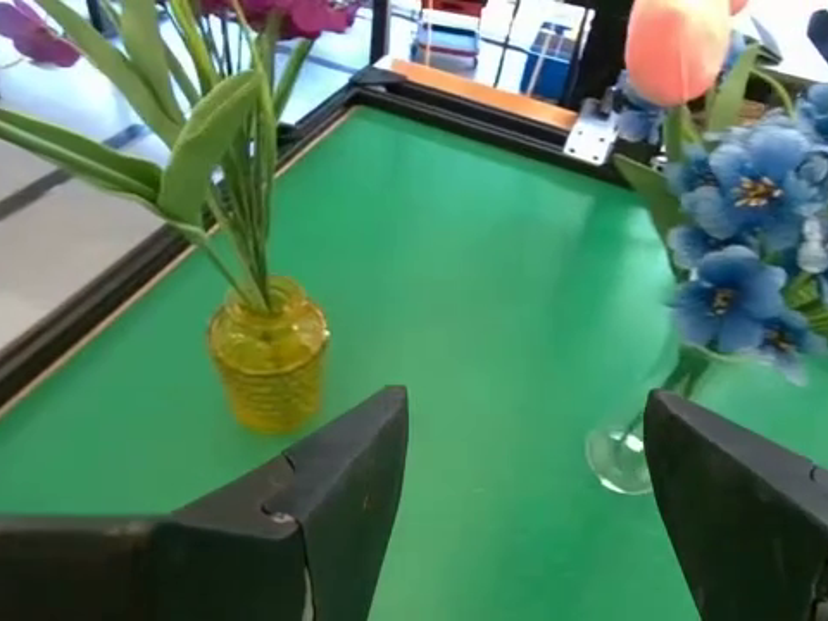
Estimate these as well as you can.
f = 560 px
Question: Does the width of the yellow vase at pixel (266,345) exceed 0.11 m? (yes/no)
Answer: no

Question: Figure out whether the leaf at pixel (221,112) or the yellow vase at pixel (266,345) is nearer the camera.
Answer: the leaf

